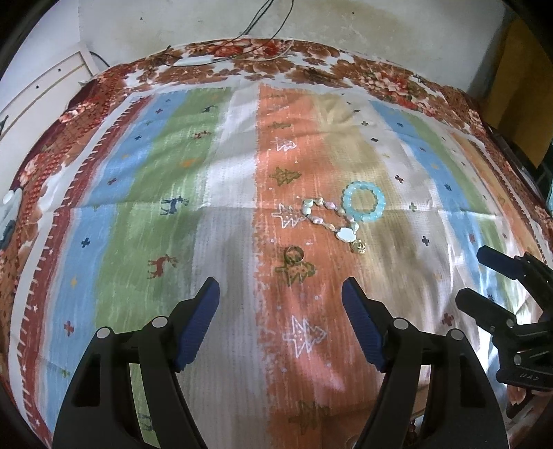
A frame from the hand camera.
Prompt: I want to know how far the point at (180, 123) is from the camera.
Response: 0.337 metres

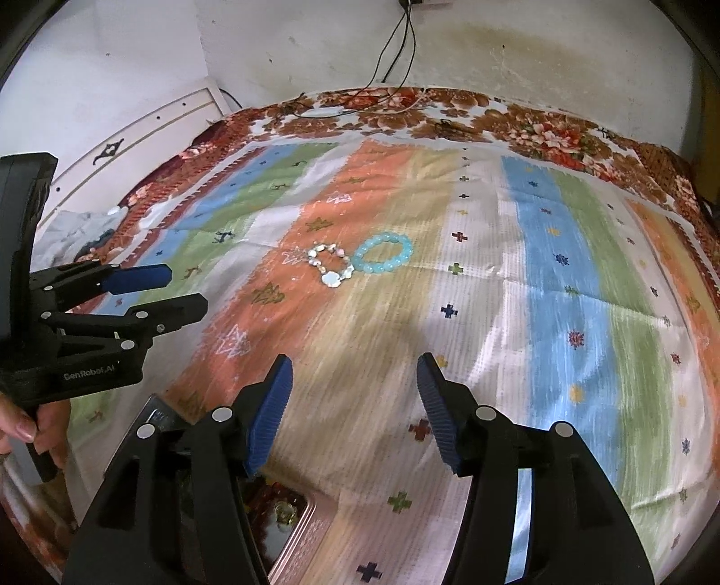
Prompt: I want to know how far the point at (454, 235) is from the camera.
Response: 0.321 metres

